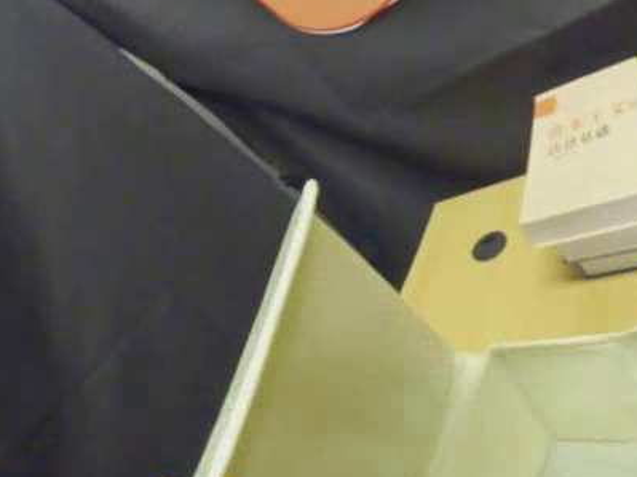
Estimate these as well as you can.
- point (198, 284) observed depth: 98.7 centimeters
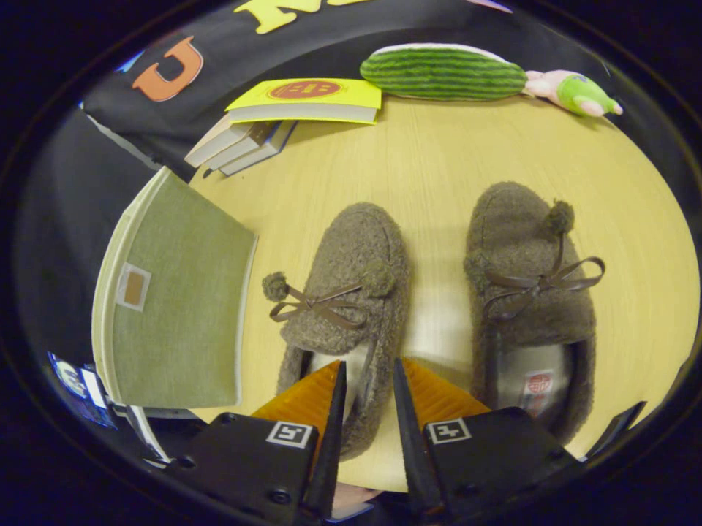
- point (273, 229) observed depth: 31.8 centimeters
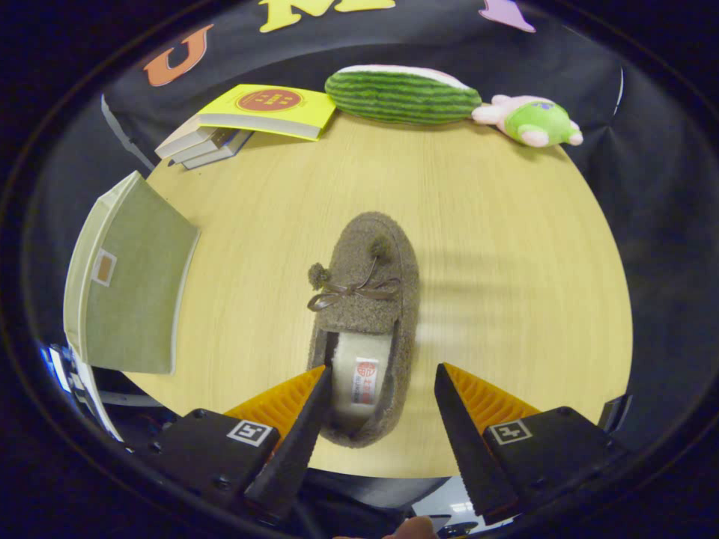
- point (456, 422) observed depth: 8.5 centimeters
